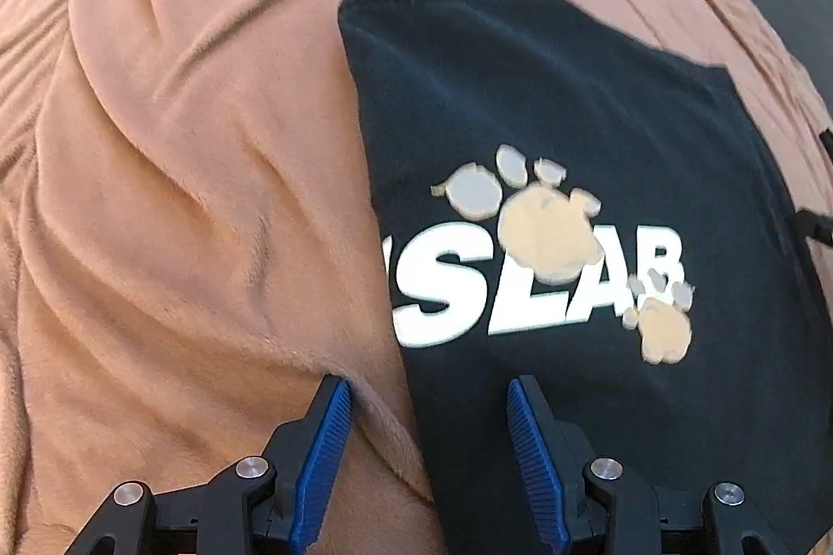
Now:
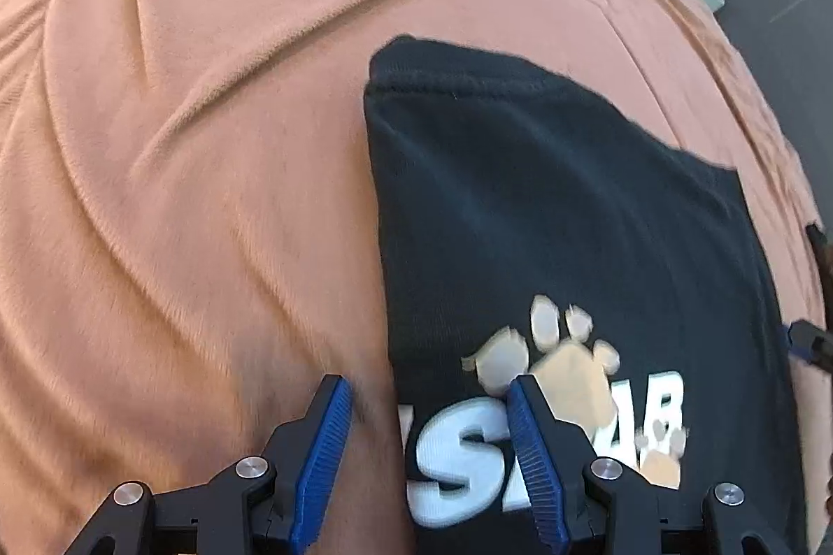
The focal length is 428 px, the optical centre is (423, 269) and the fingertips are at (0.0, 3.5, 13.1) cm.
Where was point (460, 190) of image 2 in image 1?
[426, 70]
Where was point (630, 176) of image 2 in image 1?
[598, 60]
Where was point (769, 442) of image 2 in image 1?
[796, 322]
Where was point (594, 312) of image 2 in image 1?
[567, 165]
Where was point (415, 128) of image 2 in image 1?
[381, 29]
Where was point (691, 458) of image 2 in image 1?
[701, 315]
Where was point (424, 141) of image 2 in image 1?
[389, 37]
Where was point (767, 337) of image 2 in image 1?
[777, 217]
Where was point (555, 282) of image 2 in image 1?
[525, 140]
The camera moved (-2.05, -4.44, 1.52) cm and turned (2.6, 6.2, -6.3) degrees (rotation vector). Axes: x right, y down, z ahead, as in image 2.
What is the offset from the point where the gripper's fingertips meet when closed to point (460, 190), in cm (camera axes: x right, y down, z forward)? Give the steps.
In image 1: (426, 70)
Lens distortion: too large to triangulate
Estimated depth ≈ 14.0 cm
Right of the camera = (x - centre x) × depth / focal length = (460 - 423) × 14.0 / 428 = 1.2 cm
Down from the camera = (y - centre y) × depth / focal length = (190 - 269) × 14.0 / 428 = -2.6 cm
From the fingertips = (right, down, depth) - fingertips = (1.2, -2.6, 14.0) - (0.0, 3.5, 13.1) = (1.2, -6.1, 0.9) cm
Between the fingers? no
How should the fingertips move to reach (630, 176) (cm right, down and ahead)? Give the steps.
In image 1: (598, 60)
Lens distortion: too large to triangulate
Estimated depth ≈ 19.2 cm
Right of the camera ≈ 10.3 cm
Down from the camera ≈ -4.6 cm
From the fingertips = (right, down, depth) - fingertips = (10.3, -4.6, 19.2) - (0.0, 3.5, 13.1) = (10.3, -8.1, 6.1) cm
Between the fingers? no
